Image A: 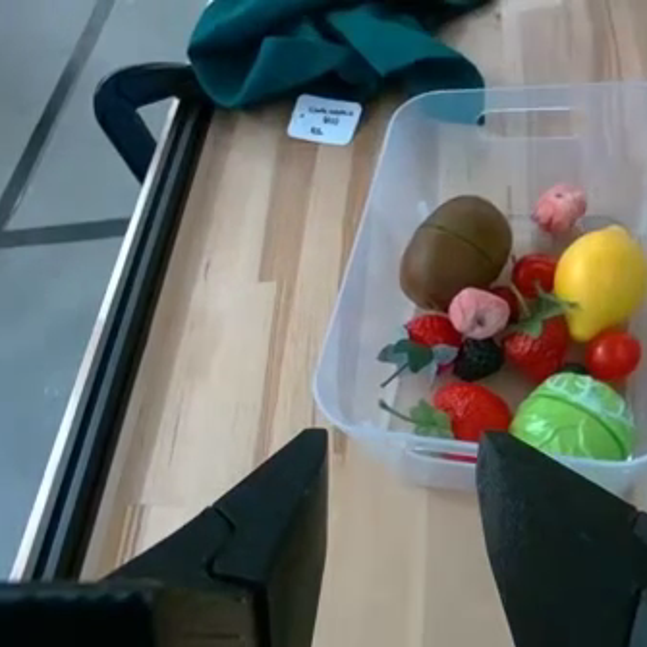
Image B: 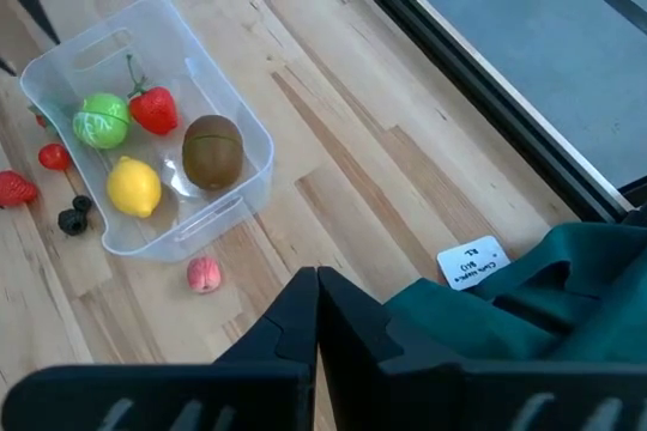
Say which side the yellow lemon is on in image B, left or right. left
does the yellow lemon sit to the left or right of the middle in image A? right
